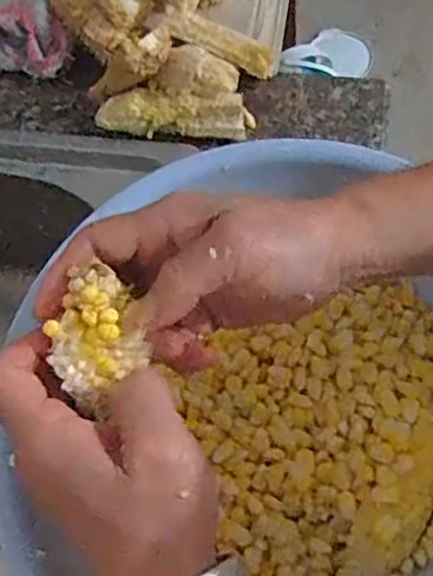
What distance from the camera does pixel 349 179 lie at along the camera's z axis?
0.382 m

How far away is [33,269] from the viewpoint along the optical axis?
65.9cm

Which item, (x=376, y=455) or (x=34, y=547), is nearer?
(x=34, y=547)

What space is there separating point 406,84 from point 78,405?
4.023 ft

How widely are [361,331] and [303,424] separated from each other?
6.1 centimetres

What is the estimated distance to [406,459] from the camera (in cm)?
35.3

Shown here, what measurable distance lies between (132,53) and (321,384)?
0.828 ft

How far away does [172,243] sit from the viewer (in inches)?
11.40

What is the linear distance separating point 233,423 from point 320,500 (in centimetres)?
6.1

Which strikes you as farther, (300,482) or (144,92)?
(144,92)

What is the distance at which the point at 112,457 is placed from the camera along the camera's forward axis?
26.0cm

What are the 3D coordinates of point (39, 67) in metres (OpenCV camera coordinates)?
(-0.136, -0.171, 0.526)

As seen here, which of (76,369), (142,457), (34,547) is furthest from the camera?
(34,547)

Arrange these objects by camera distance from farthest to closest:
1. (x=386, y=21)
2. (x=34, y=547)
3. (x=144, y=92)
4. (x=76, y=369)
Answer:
(x=386, y=21) > (x=144, y=92) > (x=34, y=547) > (x=76, y=369)

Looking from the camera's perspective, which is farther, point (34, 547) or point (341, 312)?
point (341, 312)

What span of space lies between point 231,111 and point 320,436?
9.42 inches

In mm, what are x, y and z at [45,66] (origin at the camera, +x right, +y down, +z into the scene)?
(-131, -171, 524)

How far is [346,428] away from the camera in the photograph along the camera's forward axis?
0.368 m

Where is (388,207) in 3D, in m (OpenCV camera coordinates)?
(0.078, -0.036, 0.301)

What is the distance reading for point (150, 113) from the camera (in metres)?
0.486

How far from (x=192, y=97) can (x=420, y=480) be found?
295mm

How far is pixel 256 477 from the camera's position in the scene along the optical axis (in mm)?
373

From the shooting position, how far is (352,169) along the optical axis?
1.245ft
